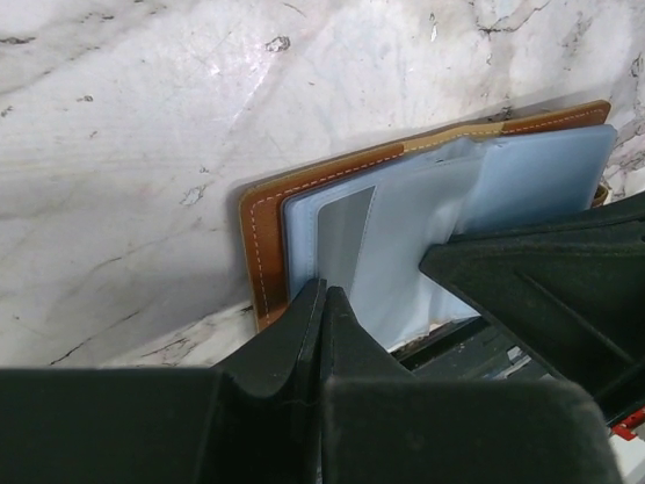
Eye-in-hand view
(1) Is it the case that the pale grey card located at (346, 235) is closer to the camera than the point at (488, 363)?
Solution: Yes.
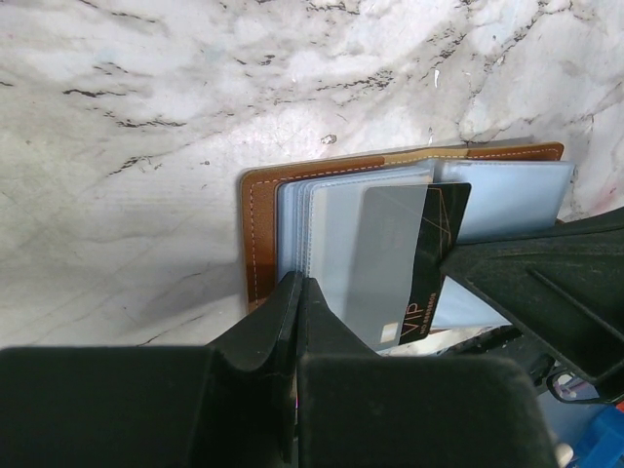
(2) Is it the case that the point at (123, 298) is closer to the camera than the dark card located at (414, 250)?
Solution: Yes.
